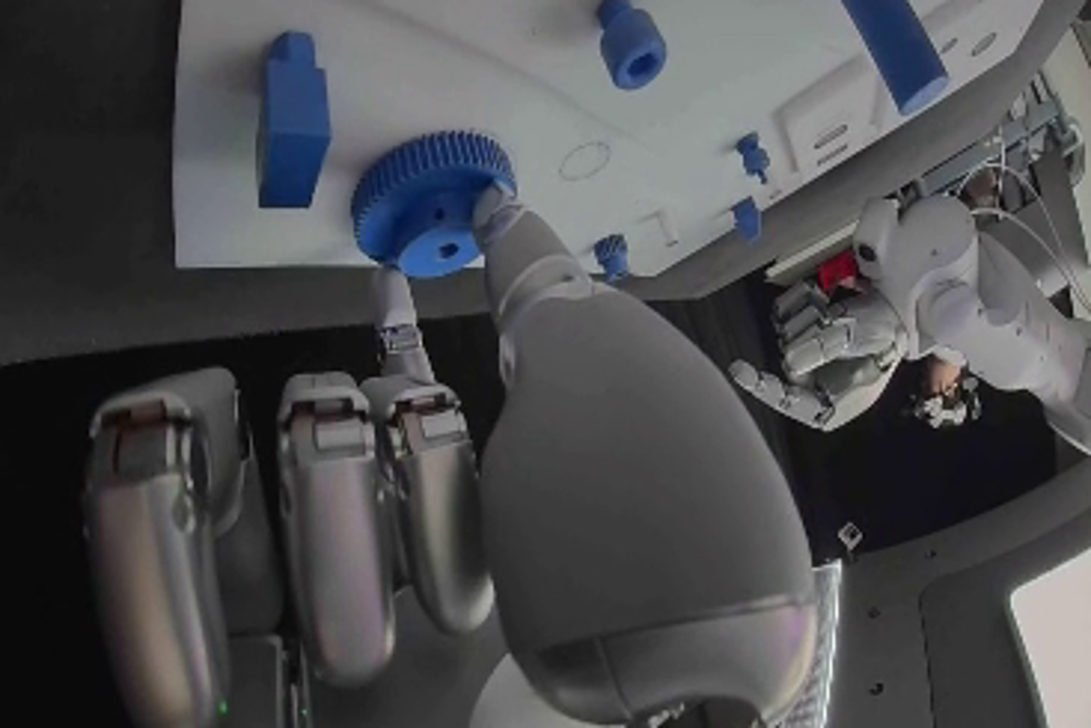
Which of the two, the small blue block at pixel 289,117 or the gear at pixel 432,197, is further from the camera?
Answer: The gear.
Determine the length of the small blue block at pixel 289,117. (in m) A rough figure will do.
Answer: 0.03m.
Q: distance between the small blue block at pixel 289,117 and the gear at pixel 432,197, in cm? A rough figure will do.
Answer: 7cm.
